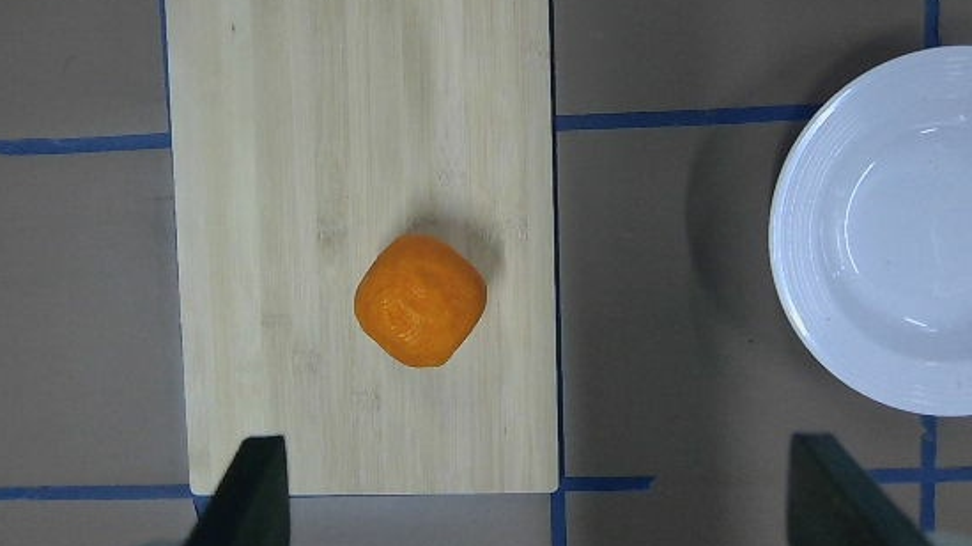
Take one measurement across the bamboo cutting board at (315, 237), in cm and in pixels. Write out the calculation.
Physical size ≈ 24.1 cm
Opposite edges: (180, 241), (552, 232)
Size in the image = √((552 - 180)² + (241 - 232)²) = 372 px
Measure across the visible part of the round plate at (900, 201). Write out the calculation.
Physical size ≈ 21.2 cm
Opposite edges: (898, 59), (898, 406)
Size in the image = 406 - 59 = 347 px
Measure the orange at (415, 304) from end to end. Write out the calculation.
Physical size ≈ 7.0 cm
Opposite edges: (382, 346), (458, 252)
Size in the image = √((458 - 382)² + (346 - 252)²) = 121 px
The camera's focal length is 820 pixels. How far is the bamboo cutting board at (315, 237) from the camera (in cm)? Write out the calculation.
Distance from the camera = focal length × physical size / size in the image = 820 × 24.1 / 372 = 53.1 cm
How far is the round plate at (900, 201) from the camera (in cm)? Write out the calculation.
Distance from the camera = focal length × physical size / size in the image = 820 × 21.2 / 347 = 50.1 cm
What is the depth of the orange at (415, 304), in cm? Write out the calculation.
Distance from the camera = focal length × physical size / size in the image = 820 × 7.0 / 121 = 47.4 cm
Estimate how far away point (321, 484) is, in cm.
54.0
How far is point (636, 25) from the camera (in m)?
0.52
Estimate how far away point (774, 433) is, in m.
0.54
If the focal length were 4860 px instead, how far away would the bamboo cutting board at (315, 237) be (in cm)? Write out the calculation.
Distance from the camera = focal length × physical size / size in the image = 4860 × 24.1 / 372 = 314.9 cm
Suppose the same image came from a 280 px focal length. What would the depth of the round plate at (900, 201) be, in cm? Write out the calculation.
Distance from the camera = focal length × physical size / size in the image = 280 × 21.2 / 347 = 17.1 cm
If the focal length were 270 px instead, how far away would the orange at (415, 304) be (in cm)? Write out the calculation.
Distance from the camera = focal length × physical size / size in the image = 270 × 7.0 / 121 = 15.6 cm
